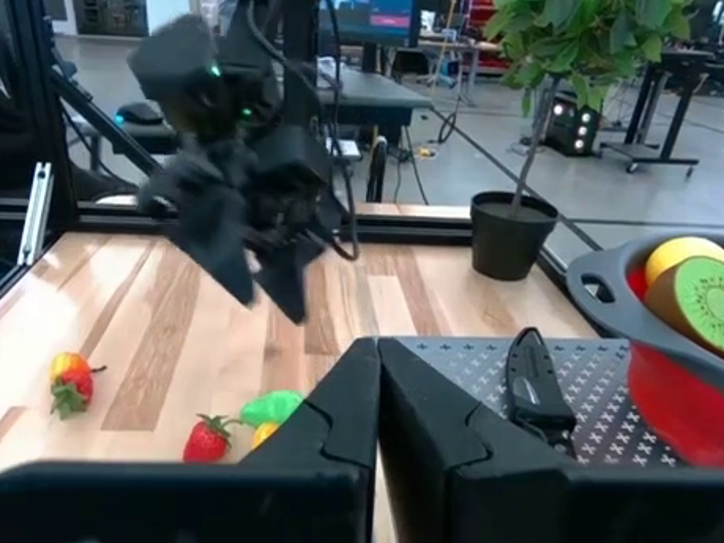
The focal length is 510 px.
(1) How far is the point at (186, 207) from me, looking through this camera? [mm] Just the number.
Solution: 350
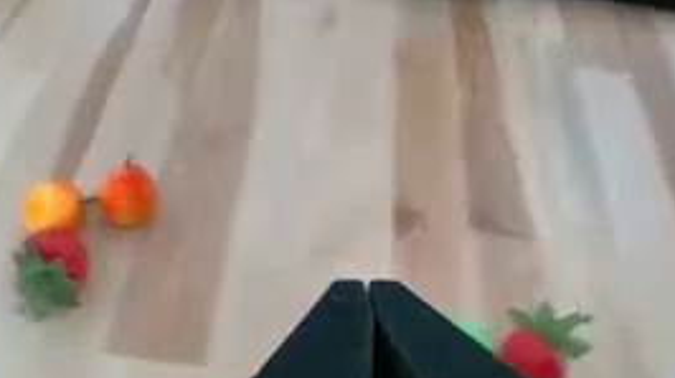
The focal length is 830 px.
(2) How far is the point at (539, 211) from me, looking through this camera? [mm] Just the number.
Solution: 493
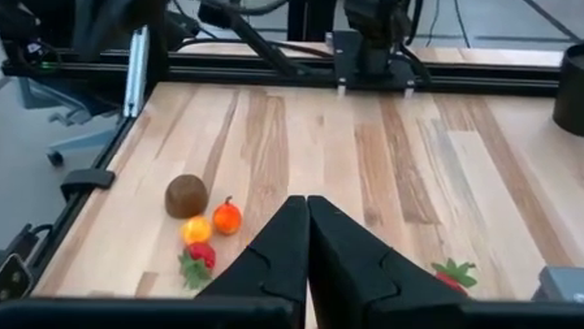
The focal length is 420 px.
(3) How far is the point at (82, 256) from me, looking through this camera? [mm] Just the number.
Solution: 421
